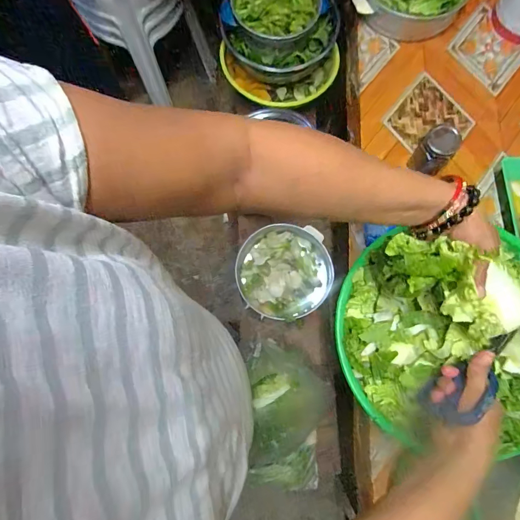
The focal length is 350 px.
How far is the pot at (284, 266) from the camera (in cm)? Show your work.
Opposite edges: (235, 274), (334, 274)
Real size: about 25.6 cm
Size in pixels = 334 - 235 = 99 px
Distance = focal length * real size / size in pixels = 350 * 25.6 / 99 = 90.5 cm
